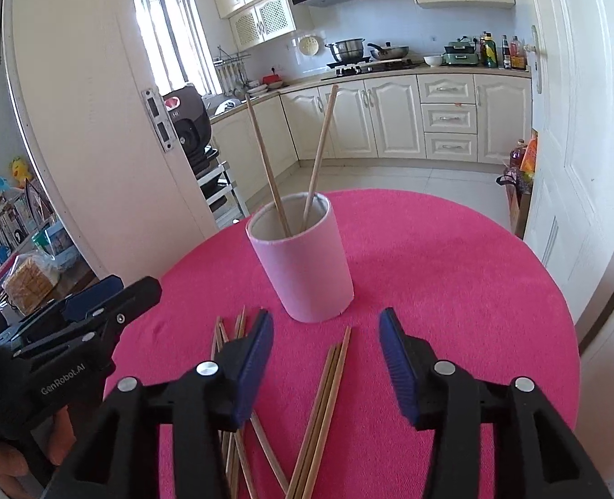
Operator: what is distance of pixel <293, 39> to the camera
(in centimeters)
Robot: 227.1 centimetres
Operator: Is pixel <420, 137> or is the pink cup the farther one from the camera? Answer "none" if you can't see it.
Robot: pixel <420, 137>
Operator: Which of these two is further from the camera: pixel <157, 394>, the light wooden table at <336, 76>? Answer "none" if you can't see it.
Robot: none
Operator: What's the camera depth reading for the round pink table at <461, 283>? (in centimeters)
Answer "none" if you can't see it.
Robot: 26.4 centimetres
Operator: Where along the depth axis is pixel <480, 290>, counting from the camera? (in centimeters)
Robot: 24.8 centimetres
